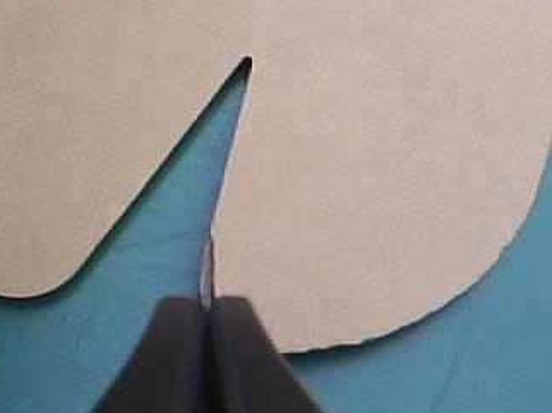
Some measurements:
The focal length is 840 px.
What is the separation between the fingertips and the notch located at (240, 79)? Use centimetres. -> 15.7 cm.
